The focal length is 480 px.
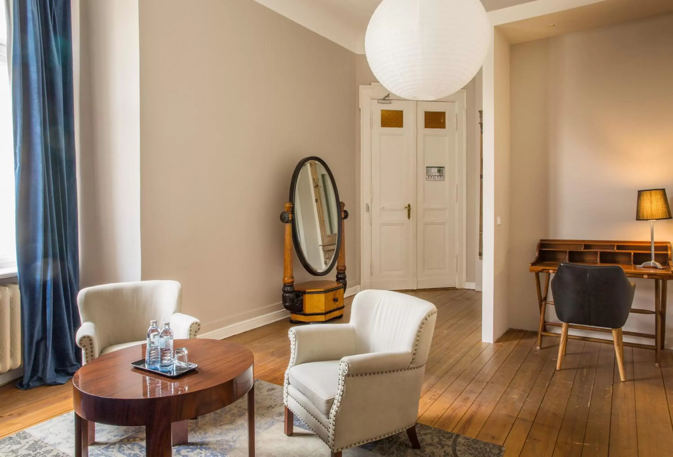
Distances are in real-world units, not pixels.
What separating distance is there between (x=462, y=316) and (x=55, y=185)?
370 cm

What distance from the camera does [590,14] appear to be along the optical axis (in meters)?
3.67

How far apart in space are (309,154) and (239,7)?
5.00 feet

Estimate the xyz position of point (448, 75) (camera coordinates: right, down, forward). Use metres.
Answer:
(0.48, -0.65, 2.04)

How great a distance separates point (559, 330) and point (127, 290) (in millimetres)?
3468

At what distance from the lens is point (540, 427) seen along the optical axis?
8.04 feet

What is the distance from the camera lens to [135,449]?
2236 millimetres

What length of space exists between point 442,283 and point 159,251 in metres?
3.85

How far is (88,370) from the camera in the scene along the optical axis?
1.98m

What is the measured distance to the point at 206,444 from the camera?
7.48ft

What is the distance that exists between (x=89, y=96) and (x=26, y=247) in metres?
1.23

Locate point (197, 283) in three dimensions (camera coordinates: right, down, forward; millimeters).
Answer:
(-1101, 434, 3801)

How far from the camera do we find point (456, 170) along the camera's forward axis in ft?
20.2

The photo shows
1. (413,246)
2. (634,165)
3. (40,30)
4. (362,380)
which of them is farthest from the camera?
(413,246)

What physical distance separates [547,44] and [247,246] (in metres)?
3.14

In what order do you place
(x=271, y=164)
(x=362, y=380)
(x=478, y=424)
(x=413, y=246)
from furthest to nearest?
1. (x=413, y=246)
2. (x=271, y=164)
3. (x=478, y=424)
4. (x=362, y=380)

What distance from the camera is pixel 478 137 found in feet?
19.7

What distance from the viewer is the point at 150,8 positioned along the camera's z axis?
3393 mm

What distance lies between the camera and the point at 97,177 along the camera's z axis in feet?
11.7

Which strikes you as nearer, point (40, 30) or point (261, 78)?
point (40, 30)

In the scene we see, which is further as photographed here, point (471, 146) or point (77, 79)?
point (471, 146)

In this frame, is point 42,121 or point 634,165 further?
point 634,165

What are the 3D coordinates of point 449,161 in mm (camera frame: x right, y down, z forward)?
(1442, -861, 6133)
